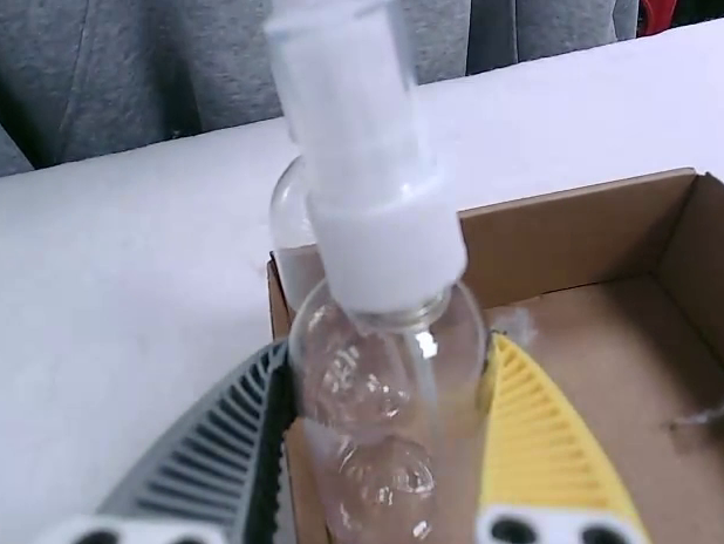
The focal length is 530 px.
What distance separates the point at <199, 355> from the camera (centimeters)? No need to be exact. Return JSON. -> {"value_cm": 21}
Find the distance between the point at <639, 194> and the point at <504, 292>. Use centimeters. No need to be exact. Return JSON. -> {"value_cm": 6}
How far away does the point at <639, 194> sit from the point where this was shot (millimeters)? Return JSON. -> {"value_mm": 190}
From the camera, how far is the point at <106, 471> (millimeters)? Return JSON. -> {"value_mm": 181}
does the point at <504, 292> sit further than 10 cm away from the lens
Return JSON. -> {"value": true}
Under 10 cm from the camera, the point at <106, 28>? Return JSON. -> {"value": false}
